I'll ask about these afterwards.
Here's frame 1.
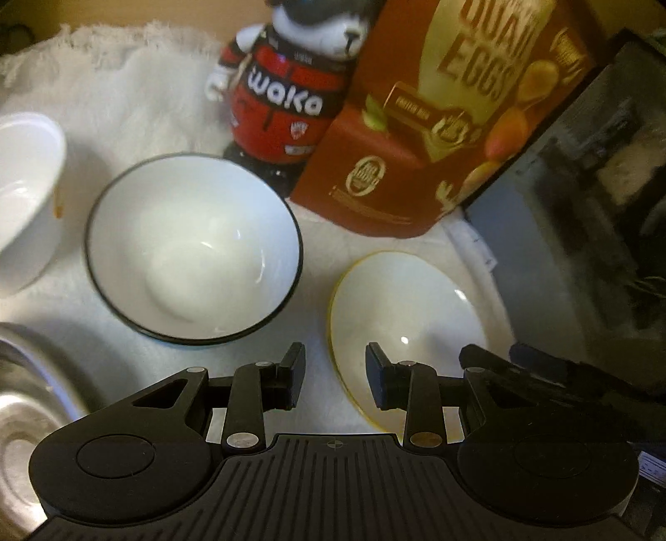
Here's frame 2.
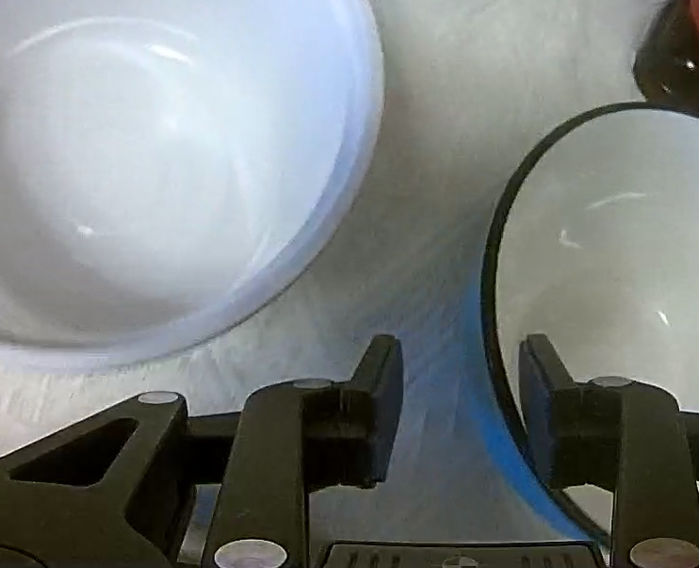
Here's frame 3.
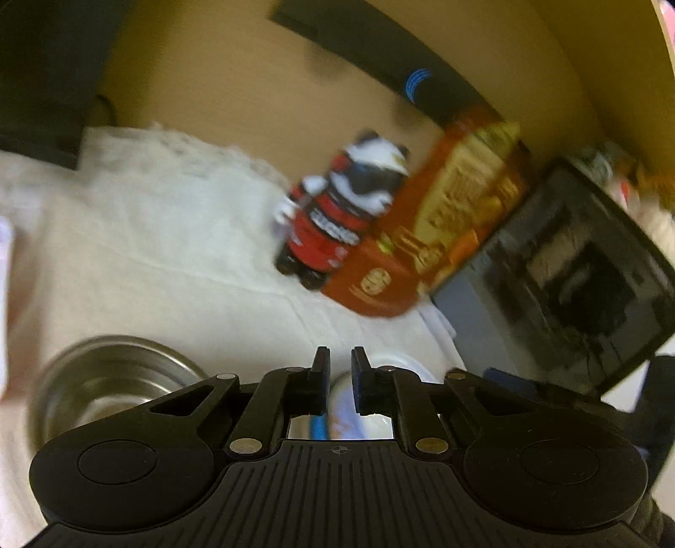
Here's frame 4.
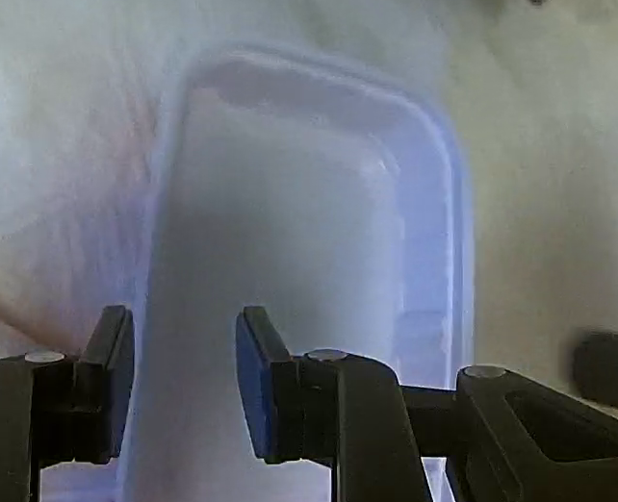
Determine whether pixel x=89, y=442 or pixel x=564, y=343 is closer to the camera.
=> Pixel x=89, y=442.
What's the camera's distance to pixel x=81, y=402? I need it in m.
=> 0.097 meters.
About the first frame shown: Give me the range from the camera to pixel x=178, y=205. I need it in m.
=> 0.213 meters.
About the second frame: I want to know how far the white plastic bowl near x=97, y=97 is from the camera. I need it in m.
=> 0.229 meters.
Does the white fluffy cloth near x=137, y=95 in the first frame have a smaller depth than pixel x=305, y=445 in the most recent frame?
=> No.
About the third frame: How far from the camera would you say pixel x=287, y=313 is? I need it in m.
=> 0.427 meters.
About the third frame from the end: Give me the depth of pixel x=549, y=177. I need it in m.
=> 0.181 meters.
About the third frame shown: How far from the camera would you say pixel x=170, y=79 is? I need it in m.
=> 0.321 meters.
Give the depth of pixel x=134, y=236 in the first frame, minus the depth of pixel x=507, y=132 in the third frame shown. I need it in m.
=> -0.129 meters.
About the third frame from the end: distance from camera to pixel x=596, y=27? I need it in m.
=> 0.281 meters.
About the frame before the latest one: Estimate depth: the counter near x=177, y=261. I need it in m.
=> 0.367 meters.
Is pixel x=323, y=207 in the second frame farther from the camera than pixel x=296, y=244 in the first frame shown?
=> No.
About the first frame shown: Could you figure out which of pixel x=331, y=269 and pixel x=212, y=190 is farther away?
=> Pixel x=331, y=269.
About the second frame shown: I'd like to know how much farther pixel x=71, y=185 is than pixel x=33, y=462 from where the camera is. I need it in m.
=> 0.140 meters.
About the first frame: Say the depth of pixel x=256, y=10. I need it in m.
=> 0.224 meters.
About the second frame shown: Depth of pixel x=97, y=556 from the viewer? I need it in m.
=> 0.065 meters.
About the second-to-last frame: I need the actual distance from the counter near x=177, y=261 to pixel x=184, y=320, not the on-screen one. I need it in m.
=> 0.085 meters.
